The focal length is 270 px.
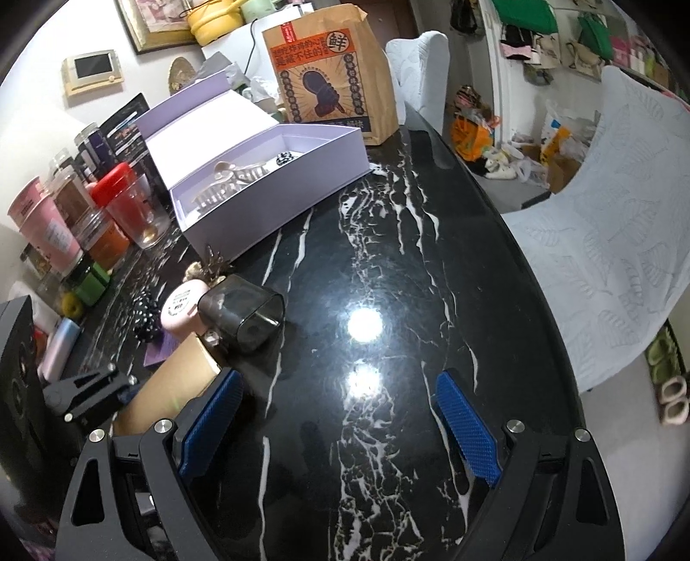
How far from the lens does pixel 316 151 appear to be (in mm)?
244

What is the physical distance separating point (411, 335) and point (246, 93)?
0.634m

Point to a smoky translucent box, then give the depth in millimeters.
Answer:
(244, 317), 152 millimeters

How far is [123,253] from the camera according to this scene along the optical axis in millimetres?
361

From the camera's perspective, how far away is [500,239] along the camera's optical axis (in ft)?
0.603

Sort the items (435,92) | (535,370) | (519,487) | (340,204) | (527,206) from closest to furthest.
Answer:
1. (519,487)
2. (535,370)
3. (340,204)
4. (435,92)
5. (527,206)

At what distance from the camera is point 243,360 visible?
0.176 metres

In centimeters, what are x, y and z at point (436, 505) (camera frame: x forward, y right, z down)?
(9.2, 4.7, 10.2)

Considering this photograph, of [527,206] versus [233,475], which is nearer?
[233,475]

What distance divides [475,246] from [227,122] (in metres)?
0.468

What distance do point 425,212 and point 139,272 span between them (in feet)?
1.303

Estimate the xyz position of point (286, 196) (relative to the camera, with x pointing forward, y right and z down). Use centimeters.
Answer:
(25.2, -5.4, -10.0)

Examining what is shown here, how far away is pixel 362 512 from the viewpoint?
0.099 m

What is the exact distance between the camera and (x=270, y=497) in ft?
0.368

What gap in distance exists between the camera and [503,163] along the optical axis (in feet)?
4.622

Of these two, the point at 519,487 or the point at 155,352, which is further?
the point at 155,352

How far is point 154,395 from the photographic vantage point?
126mm

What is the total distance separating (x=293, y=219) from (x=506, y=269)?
0.209 m
